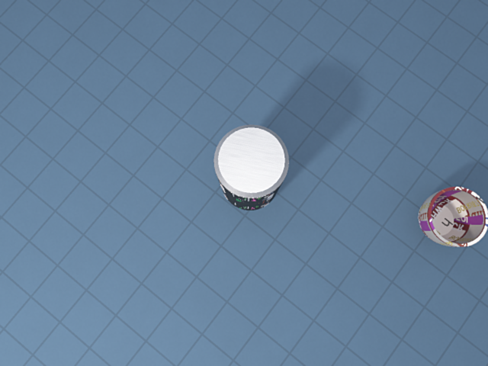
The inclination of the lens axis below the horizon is 81°.
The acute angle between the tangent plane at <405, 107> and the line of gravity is 90°.
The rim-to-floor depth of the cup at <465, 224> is 1.8 in.
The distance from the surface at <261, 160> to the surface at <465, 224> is 10.0 in.
